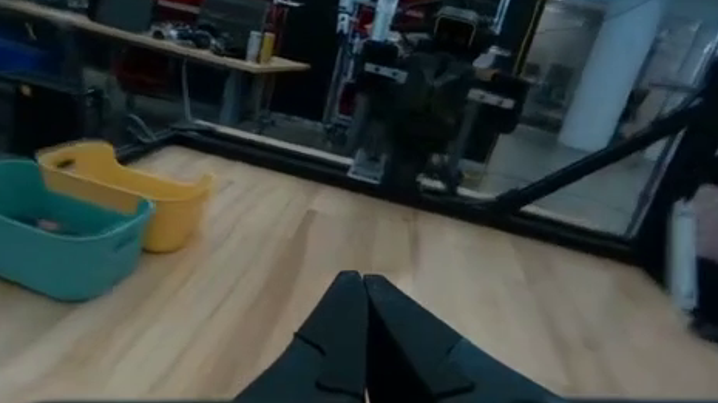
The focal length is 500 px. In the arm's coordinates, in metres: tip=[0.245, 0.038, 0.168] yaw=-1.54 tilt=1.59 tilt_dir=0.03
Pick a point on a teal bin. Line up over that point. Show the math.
Teal bin: at (40, 238)
Going straight down, the gripper lands: below the image
Offset right in the image ≈ -0.180 m
Offset up in the image ≈ 0.225 m
Image right, in the arm's axes = (cos(yaw), sin(yaw)) = (cos(-1.54), sin(-1.54)) = (0.031, -1.000)
Image up, in the arm's axes = (-sin(yaw), cos(yaw)) = (1.000, 0.031)
Move = offset right × image right + offset up × image up = -0.180 × (0.031, -1.000) + 0.225 × (1.000, 0.031) = (0.219, 0.187) m
Goal = tip + move = (0.245, 0.038) + (0.219, 0.187) = (0.464, 0.225) m
Length of the move = √(0.219² + 0.187²) = 0.288 m
Lined up to begin with (within 0.02 m)? 0.288 ≥ 0.02, so no
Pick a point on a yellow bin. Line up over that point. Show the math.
Yellow bin: at (167, 238)
Going straight down, the gripper lands: below the image
Offset right in the image ≈ -0.117 m
Offset up in the image ≈ 0.334 m
Image right, in the arm's axes = (cos(yaw), sin(yaw)) = (cos(-1.54), sin(-1.54)) = (0.031, -1.000)
Image up, in the arm's axes = (-sin(yaw), cos(yaw)) = (1.000, 0.031)
Move = offset right × image right + offset up × image up = -0.117 × (0.031, -1.000) + 0.334 × (1.000, 0.031) = (0.330, 0.127) m
Goal = tip + move = (0.245, 0.038) + (0.330, 0.127) = (0.575, 0.165) m
Length of the move = √(0.330² + 0.127²) = 0.354 m
Lined up to begin with (within 0.02 m)? 0.354 ≥ 0.02, so no
